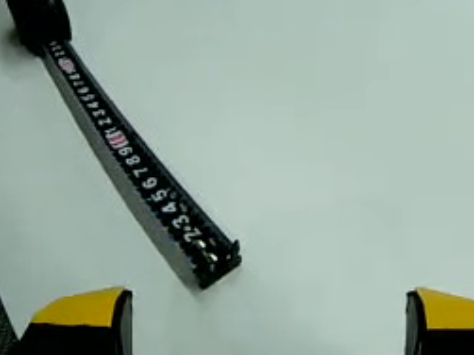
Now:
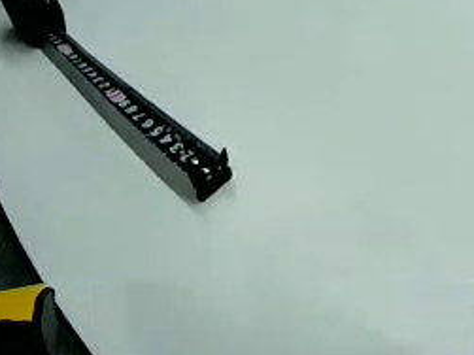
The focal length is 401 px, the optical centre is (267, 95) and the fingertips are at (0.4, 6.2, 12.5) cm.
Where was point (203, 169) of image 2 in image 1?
[209, 255]
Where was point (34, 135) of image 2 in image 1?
[23, 168]
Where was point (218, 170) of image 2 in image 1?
[226, 259]
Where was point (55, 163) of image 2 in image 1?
[43, 209]
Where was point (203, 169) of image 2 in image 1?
[209, 254]
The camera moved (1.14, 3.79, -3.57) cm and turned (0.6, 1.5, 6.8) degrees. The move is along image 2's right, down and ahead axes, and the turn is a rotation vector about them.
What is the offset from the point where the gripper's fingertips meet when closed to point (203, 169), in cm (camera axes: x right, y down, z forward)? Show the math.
Same point in image 1: (209, 255)
Lens distortion: too large to triangulate
Estimated depth ≈ 20.6 cm
Right of the camera = (x - centre x) * depth / focal length = (203 - 267) * 20.6 / 401 = -3.3 cm
Down from the camera = (y - centre y) * depth / focal length = (169 - 95) * 20.6 / 401 = 3.8 cm
From the fingertips = (right, down, depth) - fingertips = (-3.3, 3.8, 20.6) - (0.4, 6.2, 12.5) = (-3.7, -2.4, 8.1) cm
If I closed now, would that point be between the fingertips? no
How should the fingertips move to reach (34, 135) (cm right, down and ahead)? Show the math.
Same point in image 1: (23, 168)
Lens distortion: too large to triangulate
Estimated depth ≈ 24.1 cm
Right of the camera ≈ -15.9 cm
Down from the camera ≈ 2.7 cm
From the fingertips = (right, down, depth) - fingertips = (-15.9, 2.7, 24.1) - (0.4, 6.2, 12.5) = (-16.3, -3.5, 11.6) cm
If I closed now, would that point be between the fingertips? no
